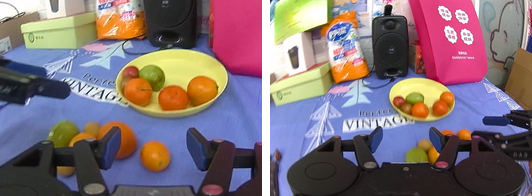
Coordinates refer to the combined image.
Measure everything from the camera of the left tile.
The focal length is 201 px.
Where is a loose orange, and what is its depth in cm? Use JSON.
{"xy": [155, 156], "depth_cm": 19.0}
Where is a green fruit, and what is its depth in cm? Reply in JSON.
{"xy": [153, 77], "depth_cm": 31.1}
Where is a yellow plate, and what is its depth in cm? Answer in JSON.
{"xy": [215, 69], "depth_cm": 34.9}
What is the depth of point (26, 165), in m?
0.07
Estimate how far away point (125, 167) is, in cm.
20.5
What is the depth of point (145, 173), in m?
0.20
